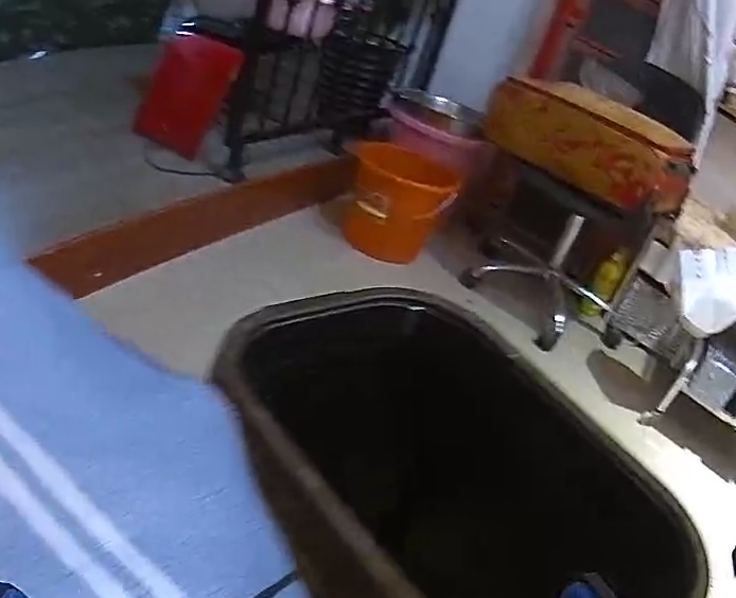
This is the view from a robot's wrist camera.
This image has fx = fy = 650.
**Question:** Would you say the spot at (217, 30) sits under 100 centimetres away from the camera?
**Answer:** nope

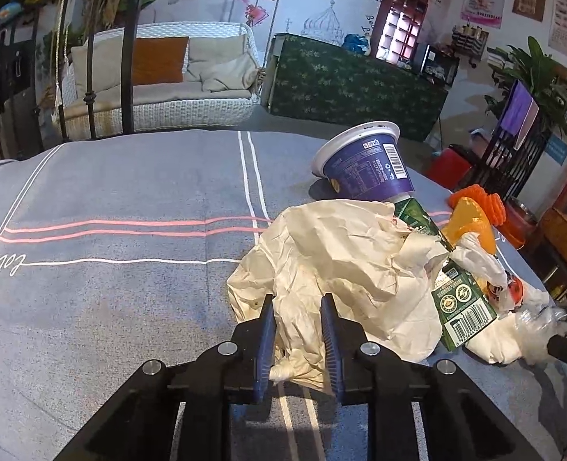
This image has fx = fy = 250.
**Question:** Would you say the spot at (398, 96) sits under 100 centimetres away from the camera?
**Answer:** nope

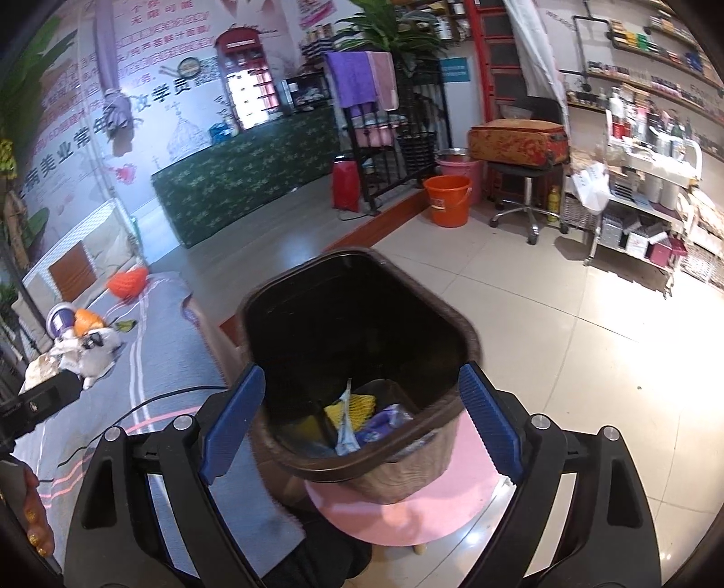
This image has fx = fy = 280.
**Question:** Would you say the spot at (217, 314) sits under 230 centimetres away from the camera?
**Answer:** yep

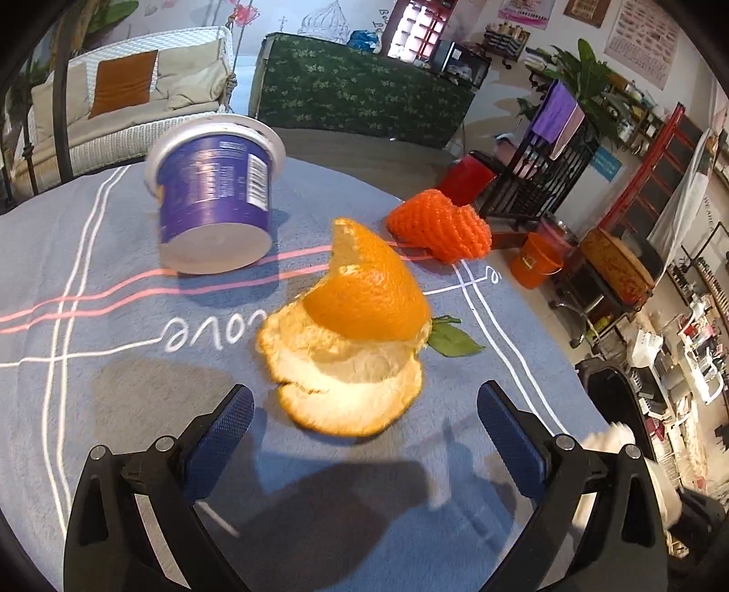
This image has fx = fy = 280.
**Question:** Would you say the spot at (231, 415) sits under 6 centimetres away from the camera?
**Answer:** nope

